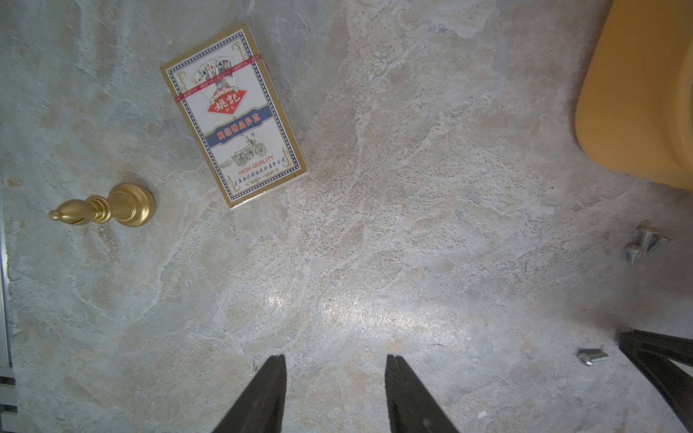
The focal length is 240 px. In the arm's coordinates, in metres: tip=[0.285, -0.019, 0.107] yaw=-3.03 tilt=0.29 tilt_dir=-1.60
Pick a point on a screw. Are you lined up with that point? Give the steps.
Screw: at (588, 358)
Spot straight below the gripper: (335, 270)
Error right in the picture ≈ 0.214 m
Error up in the picture ≈ -0.075 m
Picture right, in the arm's axes = (cos(yaw), sin(yaw)) = (cos(-3.03), sin(-3.03)) = (-0.994, -0.111)
Picture up, in the arm's axes = (-sin(yaw), cos(yaw)) = (0.111, -0.994)
Move = error right · picture right + error up · picture up = 0.214 · (-0.994, -0.111) + (-0.075) · (0.111, -0.994) = (-0.221, 0.051) m
Goal = tip + move = (0.285, -0.019) + (-0.221, 0.051) = (0.064, 0.032) m
Length of the move = √((-0.221)² + 0.051²) = 0.227 m
Lined up (within 0.02 m)? 0.227 ≥ 0.02, so no
